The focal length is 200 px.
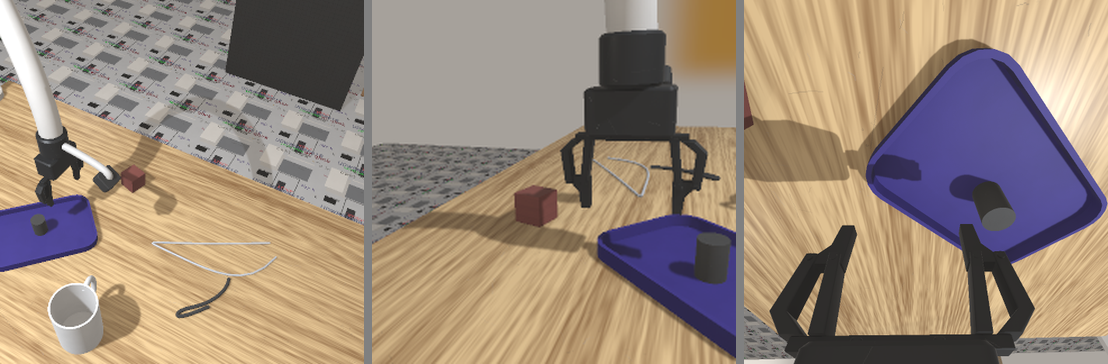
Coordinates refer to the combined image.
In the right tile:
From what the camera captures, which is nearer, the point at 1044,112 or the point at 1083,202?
the point at 1044,112

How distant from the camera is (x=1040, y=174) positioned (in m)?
0.192

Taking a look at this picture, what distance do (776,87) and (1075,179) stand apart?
0.263 m

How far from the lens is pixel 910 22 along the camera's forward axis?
127mm

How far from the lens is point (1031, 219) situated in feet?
0.743

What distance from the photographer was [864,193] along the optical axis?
20.0cm

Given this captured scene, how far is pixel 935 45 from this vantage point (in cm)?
13.4

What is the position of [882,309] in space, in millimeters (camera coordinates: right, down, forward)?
(-78, 230, 349)

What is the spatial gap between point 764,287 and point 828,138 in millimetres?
289

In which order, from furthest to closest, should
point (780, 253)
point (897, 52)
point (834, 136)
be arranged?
point (780, 253), point (834, 136), point (897, 52)

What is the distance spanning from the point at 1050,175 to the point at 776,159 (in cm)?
25.0

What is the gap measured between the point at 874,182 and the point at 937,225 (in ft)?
0.285

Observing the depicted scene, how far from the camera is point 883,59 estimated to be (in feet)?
0.449

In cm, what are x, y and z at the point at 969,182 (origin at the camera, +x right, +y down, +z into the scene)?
(4.1, 0.2, 19.4)

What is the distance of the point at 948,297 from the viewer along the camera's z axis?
33.2 cm

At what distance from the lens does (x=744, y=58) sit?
13.2 cm

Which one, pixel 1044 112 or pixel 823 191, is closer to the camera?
pixel 1044 112
